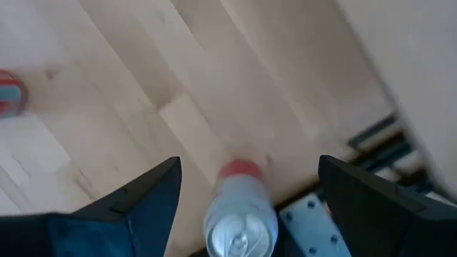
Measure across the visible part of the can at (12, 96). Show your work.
True span ≈ 4.8 cm
Opposite edges: (12, 76), (12, 115)
Span in the image = 115 − 76 = 39 px
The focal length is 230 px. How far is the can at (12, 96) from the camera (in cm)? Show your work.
Depth = focal length × true span / span in the image = 230 × 4.8 / 39 = 28.3 cm
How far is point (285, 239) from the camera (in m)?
0.276
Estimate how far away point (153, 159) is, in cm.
30.4
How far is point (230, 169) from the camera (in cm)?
26.5
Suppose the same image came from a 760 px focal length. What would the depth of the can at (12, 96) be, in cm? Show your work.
Depth = focal length × true span / span in the image = 760 × 4.8 / 39 = 93.5 cm
